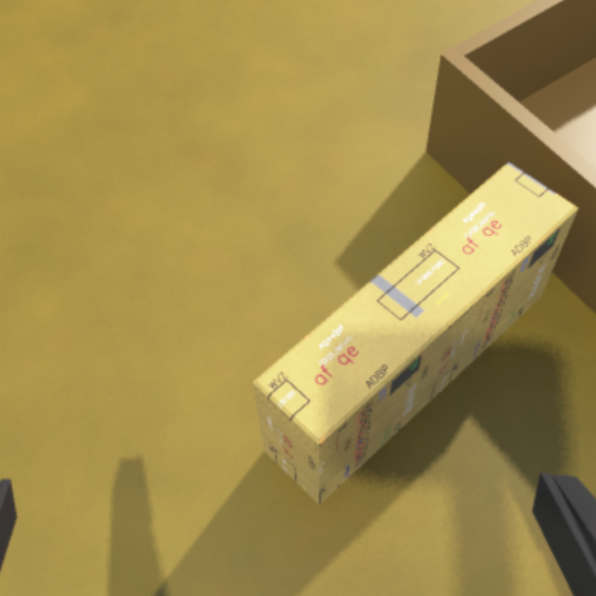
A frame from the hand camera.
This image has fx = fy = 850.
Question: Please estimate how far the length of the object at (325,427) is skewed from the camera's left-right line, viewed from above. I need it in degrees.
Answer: 44°.

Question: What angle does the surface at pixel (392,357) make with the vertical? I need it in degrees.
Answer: 90°.

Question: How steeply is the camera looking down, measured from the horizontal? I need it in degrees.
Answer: 58°.

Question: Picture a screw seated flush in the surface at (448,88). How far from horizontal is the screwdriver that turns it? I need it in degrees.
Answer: 0°.

